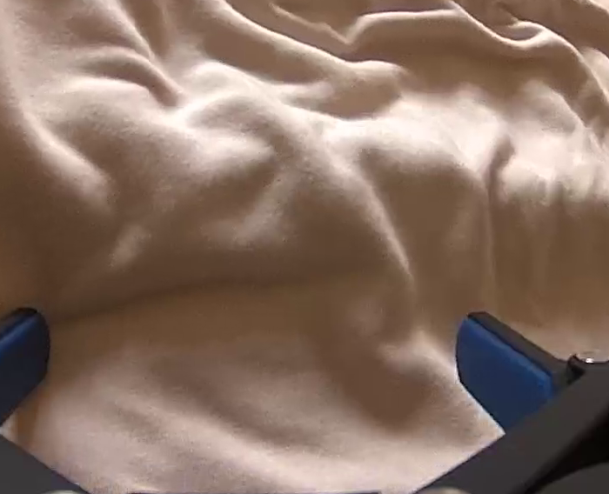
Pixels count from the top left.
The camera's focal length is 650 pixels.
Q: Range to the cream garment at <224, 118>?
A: Estimated at 6.7 inches.
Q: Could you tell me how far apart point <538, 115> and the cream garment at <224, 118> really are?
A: Around 5.4 inches, point to point.
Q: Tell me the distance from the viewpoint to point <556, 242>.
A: About 8.5 inches.
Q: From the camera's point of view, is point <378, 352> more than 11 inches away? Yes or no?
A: No
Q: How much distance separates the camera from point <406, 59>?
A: About 9.0 inches.
